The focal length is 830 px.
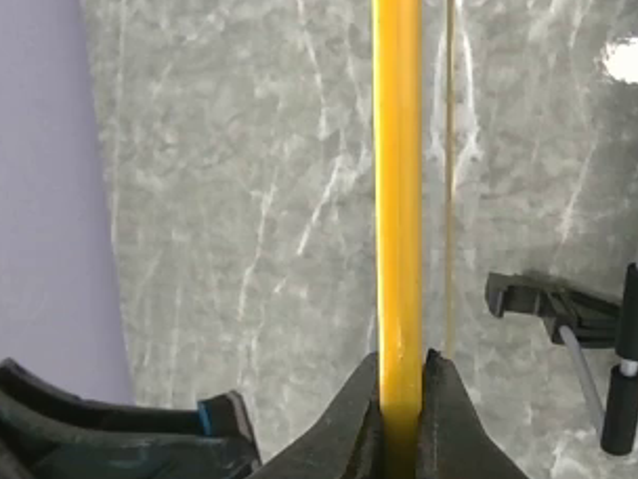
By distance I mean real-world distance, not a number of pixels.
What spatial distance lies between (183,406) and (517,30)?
1.602ft

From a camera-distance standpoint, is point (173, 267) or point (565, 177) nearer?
point (565, 177)

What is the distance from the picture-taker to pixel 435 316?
444 millimetres

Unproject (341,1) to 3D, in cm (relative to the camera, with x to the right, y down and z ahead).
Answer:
(1.3, -13.3, 46.7)

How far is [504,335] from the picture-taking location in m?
0.40

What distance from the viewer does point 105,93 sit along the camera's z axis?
0.75 m

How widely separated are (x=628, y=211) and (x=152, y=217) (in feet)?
1.54

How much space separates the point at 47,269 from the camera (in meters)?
0.80

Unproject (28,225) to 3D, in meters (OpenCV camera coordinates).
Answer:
(-0.259, -0.011, 0.787)

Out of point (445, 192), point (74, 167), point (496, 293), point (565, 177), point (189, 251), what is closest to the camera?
point (565, 177)

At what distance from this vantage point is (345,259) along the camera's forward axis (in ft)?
1.65

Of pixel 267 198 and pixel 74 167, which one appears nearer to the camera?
pixel 267 198

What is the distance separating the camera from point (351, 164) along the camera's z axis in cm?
48.4

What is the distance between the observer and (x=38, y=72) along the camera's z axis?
0.78m

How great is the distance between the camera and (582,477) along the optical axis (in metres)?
0.38

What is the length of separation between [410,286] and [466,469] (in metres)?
0.03

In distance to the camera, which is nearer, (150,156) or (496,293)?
(496,293)

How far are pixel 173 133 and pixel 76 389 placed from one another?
0.30 m

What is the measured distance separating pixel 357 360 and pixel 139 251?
30.8 cm

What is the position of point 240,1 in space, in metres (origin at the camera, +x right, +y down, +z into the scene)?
(-0.049, -0.154, 0.552)

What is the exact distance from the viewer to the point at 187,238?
673 millimetres

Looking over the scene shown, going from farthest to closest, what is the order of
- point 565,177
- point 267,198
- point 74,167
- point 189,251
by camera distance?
point 74,167
point 189,251
point 267,198
point 565,177

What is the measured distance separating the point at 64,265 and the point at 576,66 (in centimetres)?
58.6
